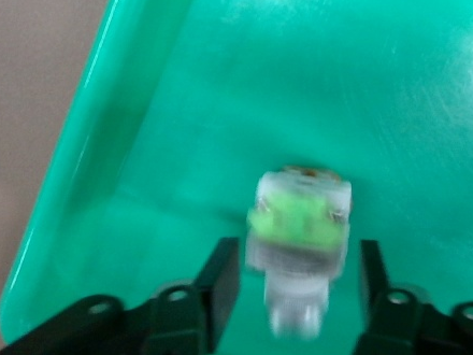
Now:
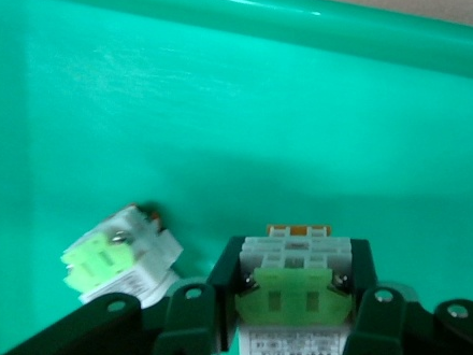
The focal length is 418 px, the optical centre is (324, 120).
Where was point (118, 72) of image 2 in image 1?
[374, 21]
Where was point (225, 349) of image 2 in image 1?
on the gripper
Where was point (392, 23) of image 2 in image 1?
out of view
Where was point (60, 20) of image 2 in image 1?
out of view
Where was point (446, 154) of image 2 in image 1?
out of view
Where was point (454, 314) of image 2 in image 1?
on the gripper
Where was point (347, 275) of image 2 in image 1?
on the gripper
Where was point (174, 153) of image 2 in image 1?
[394, 120]
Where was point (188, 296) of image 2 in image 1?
on the gripper
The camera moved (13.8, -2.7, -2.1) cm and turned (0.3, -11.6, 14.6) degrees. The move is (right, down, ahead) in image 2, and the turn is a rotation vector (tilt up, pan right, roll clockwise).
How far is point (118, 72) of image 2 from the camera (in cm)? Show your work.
Same point in image 1: (374, 21)
Lens distortion: small
Without the rotation = (374, 21) rotated by (-0.3, 11.6, -14.6) degrees = (434, -1)
Shift in x = 434 - 118 = 316 px
Pixels from centre = 434 - 324 = 110 px
Depth = (focal length · move right - pixels from centre · move ahead) / shift = (418 · 13.8 - 110 · (-2.1)) / 316 = (5768.4 - (-231)) / 316 = 5999.4 / 316 = 19.0 cm
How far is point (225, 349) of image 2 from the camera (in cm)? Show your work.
Same point in image 1: it moves with the camera, so can't triangulate
Estimated depth ≈ 12.6 cm
